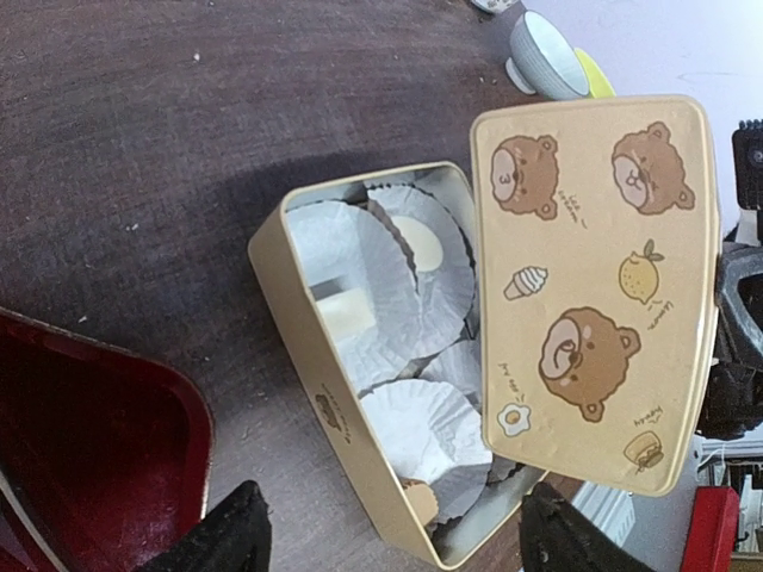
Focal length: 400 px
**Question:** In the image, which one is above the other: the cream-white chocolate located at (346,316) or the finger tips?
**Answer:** The cream-white chocolate located at (346,316).

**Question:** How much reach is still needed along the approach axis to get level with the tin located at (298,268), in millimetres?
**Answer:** ~78 millimetres.

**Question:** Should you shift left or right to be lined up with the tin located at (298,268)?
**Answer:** Left.

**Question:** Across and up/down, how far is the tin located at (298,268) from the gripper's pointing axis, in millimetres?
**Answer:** Left 38 millimetres / up 35 millimetres.

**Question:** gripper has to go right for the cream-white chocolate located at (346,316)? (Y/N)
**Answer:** N.

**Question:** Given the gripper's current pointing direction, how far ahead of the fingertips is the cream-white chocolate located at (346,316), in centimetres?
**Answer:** ~10.8 centimetres.

